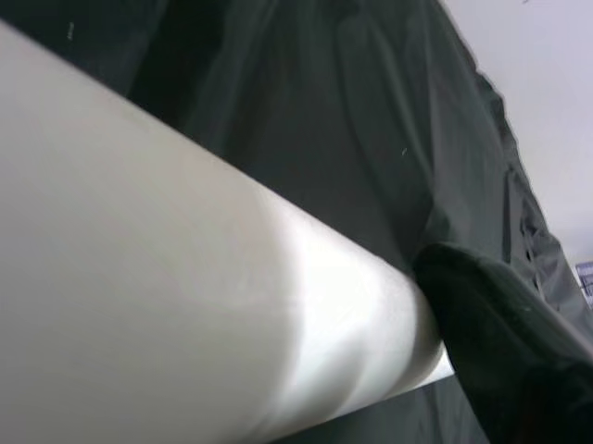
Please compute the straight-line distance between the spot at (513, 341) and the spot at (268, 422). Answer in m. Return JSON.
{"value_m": 0.043}

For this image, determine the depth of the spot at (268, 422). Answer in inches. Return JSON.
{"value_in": 2.3}

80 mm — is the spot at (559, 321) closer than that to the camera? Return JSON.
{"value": true}

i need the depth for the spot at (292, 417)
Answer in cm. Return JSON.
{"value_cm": 6.3}

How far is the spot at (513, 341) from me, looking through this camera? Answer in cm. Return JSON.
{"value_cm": 6.5}

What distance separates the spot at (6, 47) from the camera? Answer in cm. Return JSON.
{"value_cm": 3.6}

